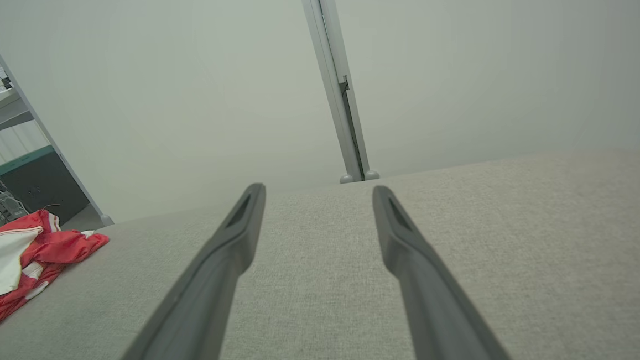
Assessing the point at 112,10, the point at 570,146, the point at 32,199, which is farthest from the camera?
the point at 32,199

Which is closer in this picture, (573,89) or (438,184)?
(438,184)

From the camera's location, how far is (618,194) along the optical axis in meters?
0.26

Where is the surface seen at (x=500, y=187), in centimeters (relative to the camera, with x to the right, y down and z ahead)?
(21.9, 0.9, 32.1)

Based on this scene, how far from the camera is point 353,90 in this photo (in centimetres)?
63.5

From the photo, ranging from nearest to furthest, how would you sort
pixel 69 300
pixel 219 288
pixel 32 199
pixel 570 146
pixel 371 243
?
pixel 219 288
pixel 371 243
pixel 69 300
pixel 570 146
pixel 32 199

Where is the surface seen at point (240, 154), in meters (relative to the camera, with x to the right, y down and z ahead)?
(-0.227, -0.074, 0.772)

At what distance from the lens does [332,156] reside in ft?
2.37

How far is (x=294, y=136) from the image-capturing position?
71.6cm

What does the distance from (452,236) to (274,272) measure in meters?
0.19

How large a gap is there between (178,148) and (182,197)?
0.18 metres

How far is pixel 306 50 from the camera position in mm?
613

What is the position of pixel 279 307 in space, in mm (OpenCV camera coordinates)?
(-37, 116, 246)

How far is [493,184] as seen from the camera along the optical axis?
1.082ft

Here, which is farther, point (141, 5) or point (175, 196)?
point (175, 196)

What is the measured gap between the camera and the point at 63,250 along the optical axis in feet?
1.41

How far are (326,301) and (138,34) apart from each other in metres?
0.79

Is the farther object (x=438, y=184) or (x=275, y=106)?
(x=275, y=106)

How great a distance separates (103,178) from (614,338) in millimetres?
1211

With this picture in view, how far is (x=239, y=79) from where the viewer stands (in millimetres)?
673

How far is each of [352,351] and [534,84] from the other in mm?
652

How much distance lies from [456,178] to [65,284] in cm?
59.1

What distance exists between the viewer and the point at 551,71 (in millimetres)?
536
